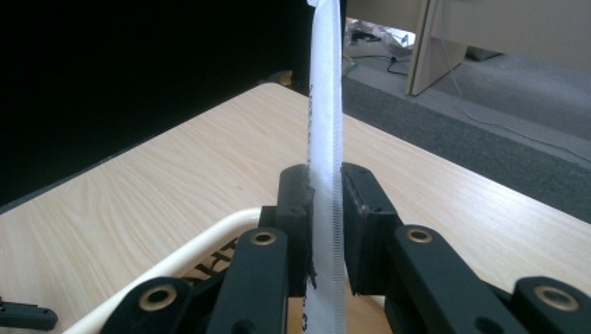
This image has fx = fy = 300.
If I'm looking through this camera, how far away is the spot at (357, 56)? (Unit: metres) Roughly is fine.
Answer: ~2.12 metres.
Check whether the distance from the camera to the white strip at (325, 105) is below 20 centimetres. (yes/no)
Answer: Yes.
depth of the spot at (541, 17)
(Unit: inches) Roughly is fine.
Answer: ~46 inches.
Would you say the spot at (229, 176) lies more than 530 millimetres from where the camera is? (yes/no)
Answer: No.
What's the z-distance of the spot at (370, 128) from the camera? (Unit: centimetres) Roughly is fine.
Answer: ~44 centimetres.
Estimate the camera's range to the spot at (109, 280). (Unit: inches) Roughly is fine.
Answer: ~11 inches.
